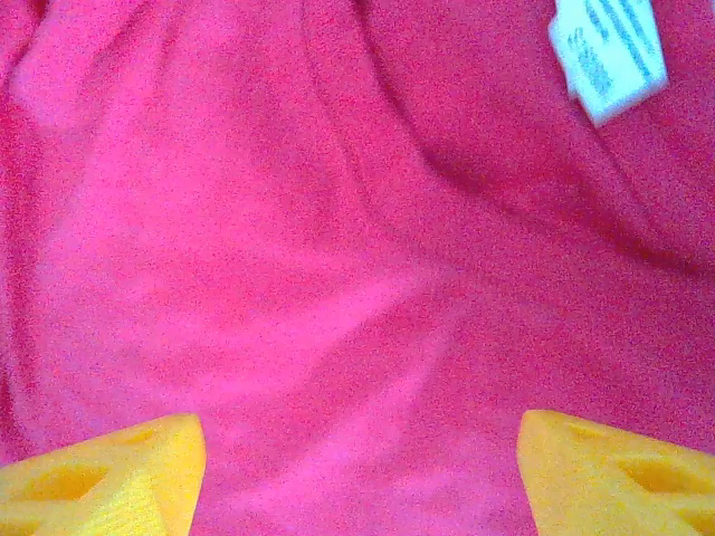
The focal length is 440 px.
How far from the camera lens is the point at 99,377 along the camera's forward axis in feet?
0.91

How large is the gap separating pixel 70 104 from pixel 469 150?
201mm

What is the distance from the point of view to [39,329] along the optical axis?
30.5 centimetres

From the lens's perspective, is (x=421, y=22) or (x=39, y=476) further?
(x=421, y=22)

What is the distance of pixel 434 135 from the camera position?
0.412ft

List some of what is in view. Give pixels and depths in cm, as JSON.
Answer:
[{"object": "white tag", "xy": [607, 55], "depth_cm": 9.8}]

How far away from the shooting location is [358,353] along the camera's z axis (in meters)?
0.16

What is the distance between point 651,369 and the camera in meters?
0.11

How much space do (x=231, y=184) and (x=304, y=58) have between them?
57 millimetres

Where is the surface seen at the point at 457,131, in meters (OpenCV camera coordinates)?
(0.029, -0.039, 0.122)

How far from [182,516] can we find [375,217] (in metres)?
0.10

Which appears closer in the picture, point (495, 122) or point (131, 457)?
point (131, 457)

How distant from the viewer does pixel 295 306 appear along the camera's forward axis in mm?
173

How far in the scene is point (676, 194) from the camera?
10.1cm

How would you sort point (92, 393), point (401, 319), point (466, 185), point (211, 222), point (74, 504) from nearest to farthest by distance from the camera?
point (74, 504)
point (466, 185)
point (401, 319)
point (211, 222)
point (92, 393)

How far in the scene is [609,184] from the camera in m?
0.11

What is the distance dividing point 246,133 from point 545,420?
0.445 feet

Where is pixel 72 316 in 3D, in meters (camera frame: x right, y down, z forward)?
(-0.177, 0.030, 0.275)
